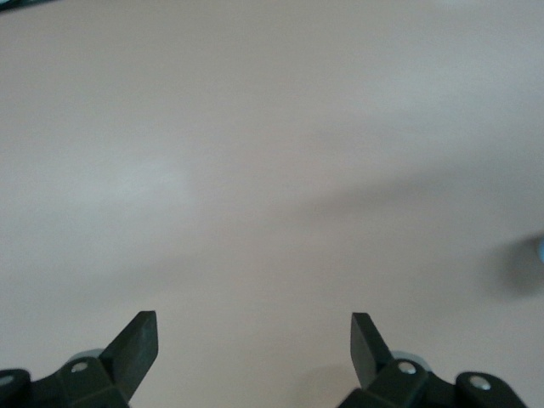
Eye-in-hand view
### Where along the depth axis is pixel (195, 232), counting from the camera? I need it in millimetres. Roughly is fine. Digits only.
426

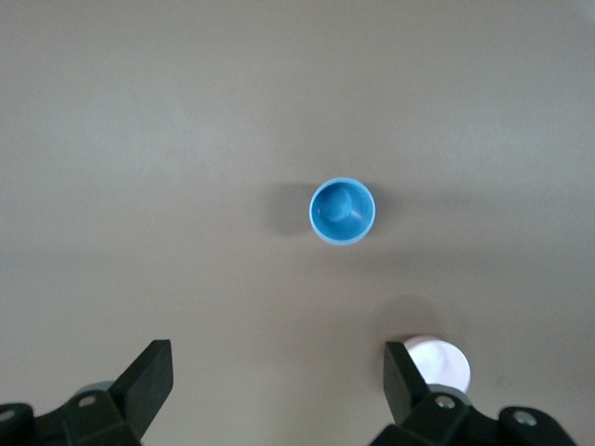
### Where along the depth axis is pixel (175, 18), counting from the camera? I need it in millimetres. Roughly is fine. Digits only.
516

